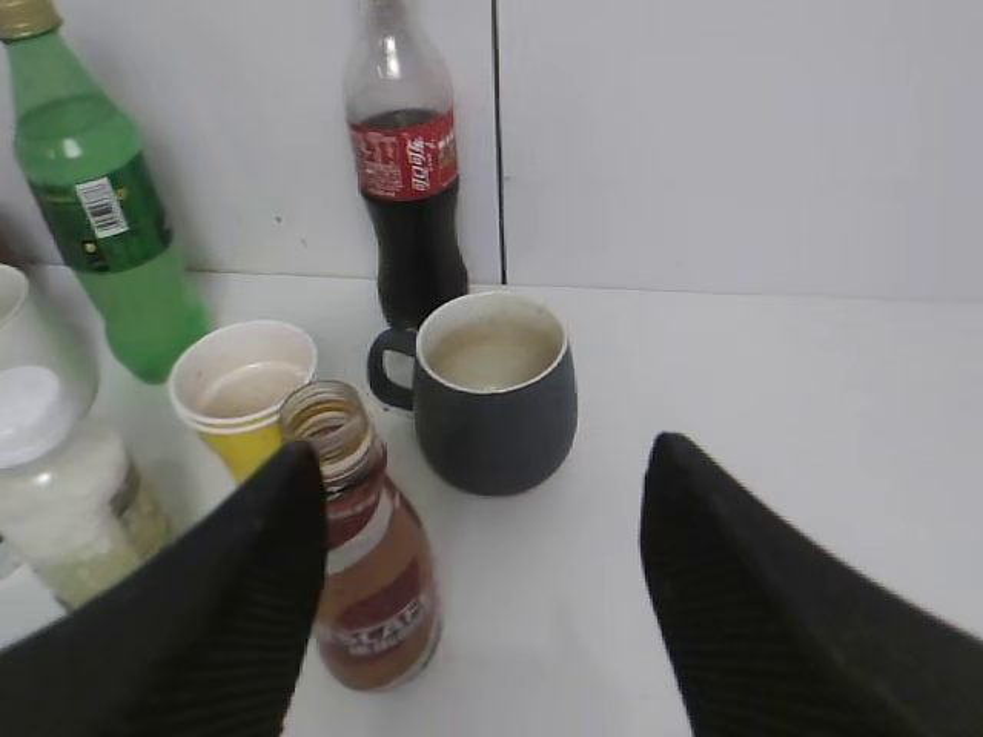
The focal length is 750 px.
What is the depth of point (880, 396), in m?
0.439
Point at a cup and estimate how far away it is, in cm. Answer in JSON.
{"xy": [493, 395], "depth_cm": 34.9}
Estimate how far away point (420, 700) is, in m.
0.329
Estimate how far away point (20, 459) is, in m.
0.277
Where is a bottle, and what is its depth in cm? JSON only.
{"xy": [77, 145], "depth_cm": 37.2}
